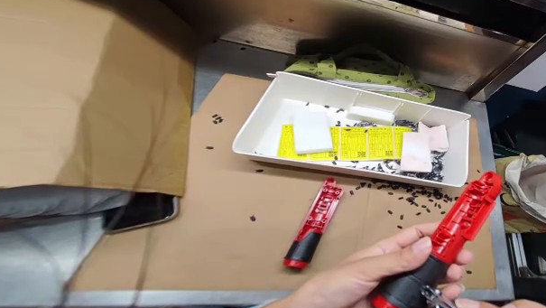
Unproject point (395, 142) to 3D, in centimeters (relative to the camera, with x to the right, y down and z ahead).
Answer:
(21.1, -1.8, 54.2)

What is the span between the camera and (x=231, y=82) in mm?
660

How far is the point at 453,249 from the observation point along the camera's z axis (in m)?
0.215

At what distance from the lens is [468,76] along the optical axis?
1.874 feet

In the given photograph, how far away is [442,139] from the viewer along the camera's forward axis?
0.525 m

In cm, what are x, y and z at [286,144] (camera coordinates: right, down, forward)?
(2.0, -1.9, 57.5)

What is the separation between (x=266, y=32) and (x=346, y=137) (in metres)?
0.334

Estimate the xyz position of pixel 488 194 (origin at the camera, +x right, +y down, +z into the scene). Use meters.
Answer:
(0.166, 0.054, 0.213)

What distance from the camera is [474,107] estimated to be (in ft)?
1.974

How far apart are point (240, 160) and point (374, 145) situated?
224 mm

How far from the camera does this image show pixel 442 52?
54.4 centimetres

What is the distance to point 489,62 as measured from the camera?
1.706 feet

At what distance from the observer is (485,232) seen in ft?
1.565

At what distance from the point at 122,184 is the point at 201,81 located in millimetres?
276

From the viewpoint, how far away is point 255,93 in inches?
25.45
